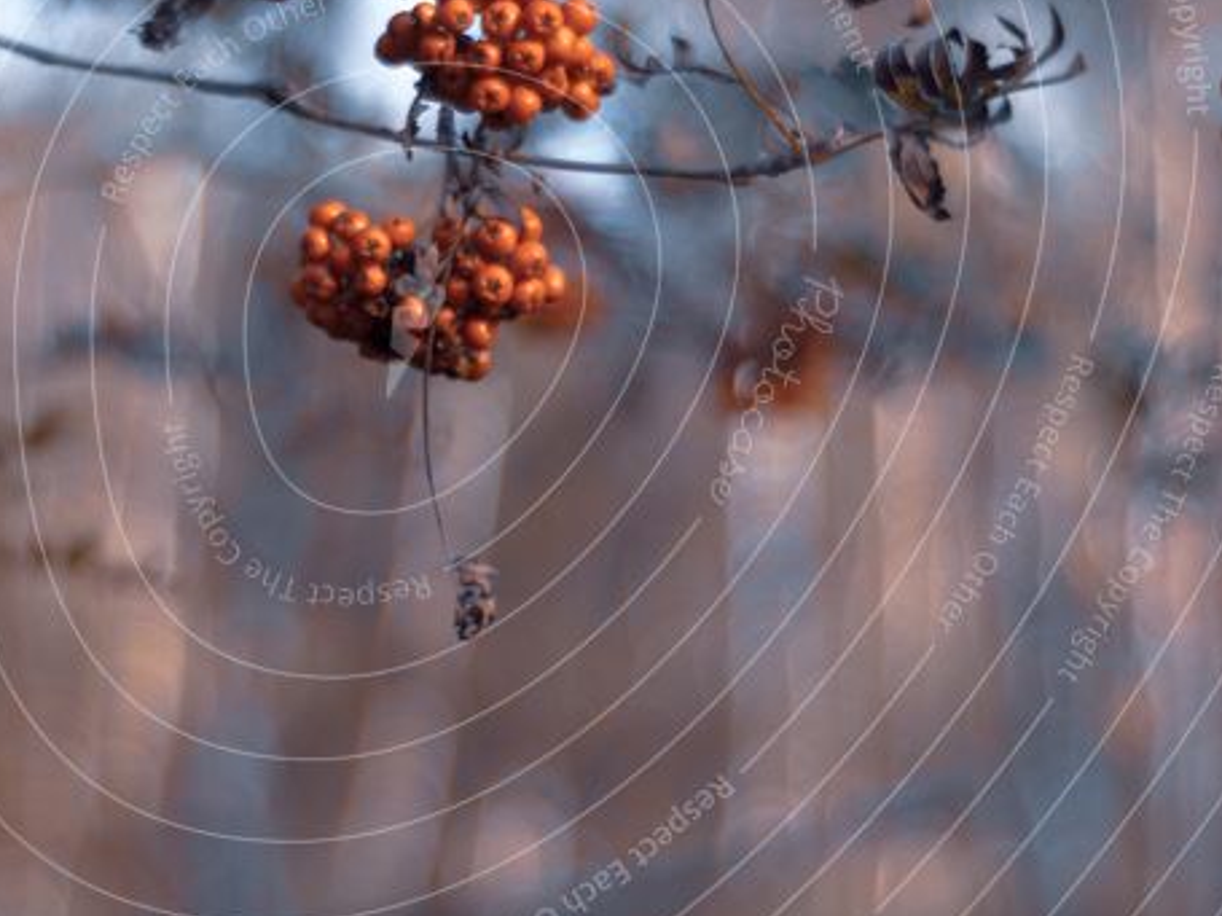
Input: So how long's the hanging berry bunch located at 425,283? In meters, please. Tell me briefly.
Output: 0.08 m, roughly.
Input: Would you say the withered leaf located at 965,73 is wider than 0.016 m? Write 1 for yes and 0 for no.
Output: 1
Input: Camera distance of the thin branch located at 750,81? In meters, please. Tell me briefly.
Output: About 0.84 m.
